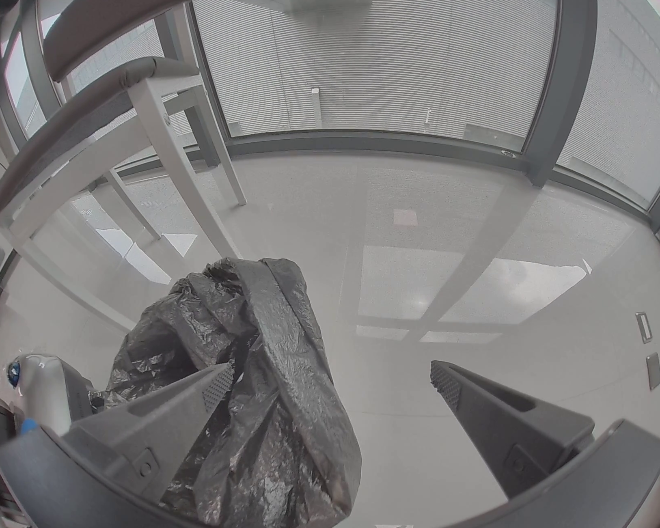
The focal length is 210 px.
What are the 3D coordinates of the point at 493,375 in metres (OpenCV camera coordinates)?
(0.308, 0.211, 0.303)

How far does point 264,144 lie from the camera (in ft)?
2.73

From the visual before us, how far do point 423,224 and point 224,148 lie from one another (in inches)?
23.71

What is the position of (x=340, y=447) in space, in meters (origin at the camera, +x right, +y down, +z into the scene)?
(0.007, 0.118, 0.108)

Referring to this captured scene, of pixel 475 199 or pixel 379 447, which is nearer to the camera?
pixel 379 447

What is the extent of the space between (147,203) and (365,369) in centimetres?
109.6

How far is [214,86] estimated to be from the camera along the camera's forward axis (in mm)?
704

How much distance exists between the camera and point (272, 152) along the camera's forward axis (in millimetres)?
867

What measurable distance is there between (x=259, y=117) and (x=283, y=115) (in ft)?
0.40

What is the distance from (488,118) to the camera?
2.065ft

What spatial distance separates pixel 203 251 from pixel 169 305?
0.43 m

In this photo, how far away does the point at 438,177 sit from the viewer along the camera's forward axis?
26.48 inches

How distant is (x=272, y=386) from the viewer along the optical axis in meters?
0.12

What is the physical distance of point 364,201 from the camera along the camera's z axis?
0.61m

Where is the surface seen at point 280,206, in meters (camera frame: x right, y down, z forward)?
(-0.155, -0.181, 0.634)

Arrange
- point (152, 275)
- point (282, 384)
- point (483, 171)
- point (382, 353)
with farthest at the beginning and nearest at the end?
point (483, 171) > point (152, 275) > point (382, 353) > point (282, 384)

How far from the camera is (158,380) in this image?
0.553 ft

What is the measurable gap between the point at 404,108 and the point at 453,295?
29.68 inches

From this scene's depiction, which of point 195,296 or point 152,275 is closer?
point 195,296

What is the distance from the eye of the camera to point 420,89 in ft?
2.04

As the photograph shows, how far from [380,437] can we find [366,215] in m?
0.51

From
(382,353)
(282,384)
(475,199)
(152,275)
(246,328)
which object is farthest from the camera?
(475,199)

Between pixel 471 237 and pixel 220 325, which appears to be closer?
pixel 220 325
